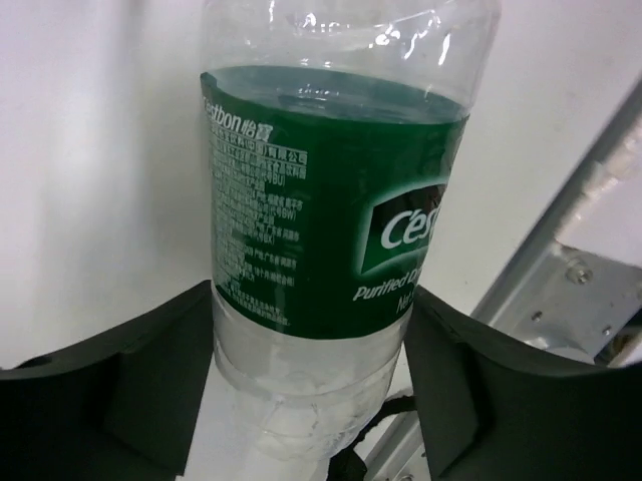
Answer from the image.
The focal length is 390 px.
**Question:** Tell me the distance from the camera to the green-label bottle @ <321, 220>. Measure in cm. Digits only.
**Answer:** 8.9

**Question:** Which side of the fingers is the green-label bottle @ <321, 220> on, and how far over (cm)? Digits only. Count right as positive.
**Answer:** 0.6

